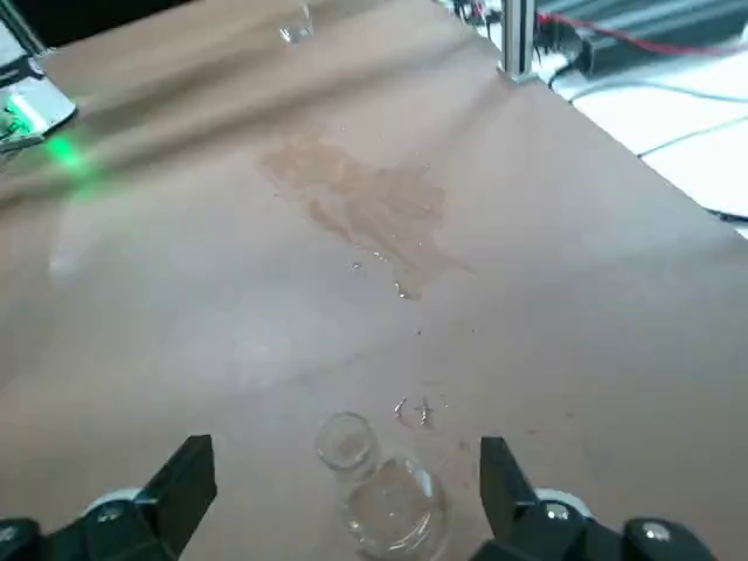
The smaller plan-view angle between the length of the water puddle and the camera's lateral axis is 53 degrees.
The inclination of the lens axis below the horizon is 48 degrees.
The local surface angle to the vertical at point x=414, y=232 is 89 degrees.
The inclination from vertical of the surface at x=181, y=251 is 90 degrees.
